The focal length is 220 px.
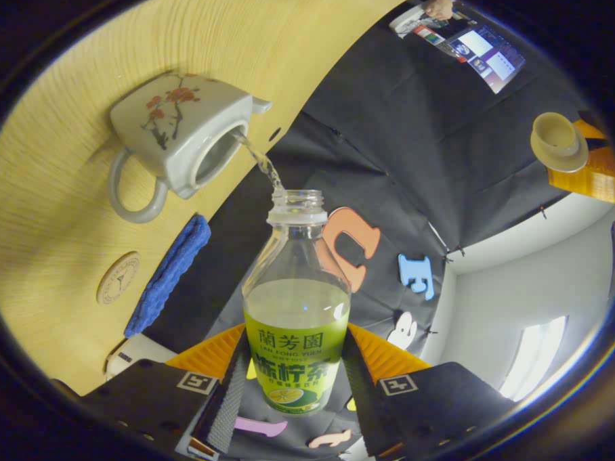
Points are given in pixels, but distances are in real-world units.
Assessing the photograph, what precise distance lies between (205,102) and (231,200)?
0.626 metres

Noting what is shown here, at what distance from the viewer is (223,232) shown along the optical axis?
631 millimetres

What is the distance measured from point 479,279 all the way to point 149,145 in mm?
2734

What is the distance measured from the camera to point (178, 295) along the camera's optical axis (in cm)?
51.5

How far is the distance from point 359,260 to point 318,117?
0.743 metres

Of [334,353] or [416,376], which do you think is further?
[334,353]

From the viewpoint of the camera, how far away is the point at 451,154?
91.3cm

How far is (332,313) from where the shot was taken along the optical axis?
0.331 feet

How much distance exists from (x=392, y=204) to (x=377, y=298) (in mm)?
569

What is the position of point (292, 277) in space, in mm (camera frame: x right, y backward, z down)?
(-7, -104, 26)

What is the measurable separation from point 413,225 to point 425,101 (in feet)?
2.630

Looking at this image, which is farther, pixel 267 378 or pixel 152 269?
pixel 152 269

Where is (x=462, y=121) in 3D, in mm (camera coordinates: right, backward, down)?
(786, -743, -620)

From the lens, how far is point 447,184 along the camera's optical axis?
98.7cm

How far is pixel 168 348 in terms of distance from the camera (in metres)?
0.439

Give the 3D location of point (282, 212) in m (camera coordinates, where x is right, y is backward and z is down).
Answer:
(-0.013, -0.111, -0.011)

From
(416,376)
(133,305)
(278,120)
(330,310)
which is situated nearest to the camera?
(416,376)

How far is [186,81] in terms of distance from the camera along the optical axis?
77 millimetres

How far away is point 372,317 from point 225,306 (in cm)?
63.0

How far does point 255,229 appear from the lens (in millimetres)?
685

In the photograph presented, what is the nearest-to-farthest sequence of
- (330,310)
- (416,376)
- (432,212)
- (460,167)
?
(416,376) < (330,310) < (460,167) < (432,212)

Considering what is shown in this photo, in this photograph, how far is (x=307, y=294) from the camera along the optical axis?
101 mm

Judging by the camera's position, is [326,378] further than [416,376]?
Yes
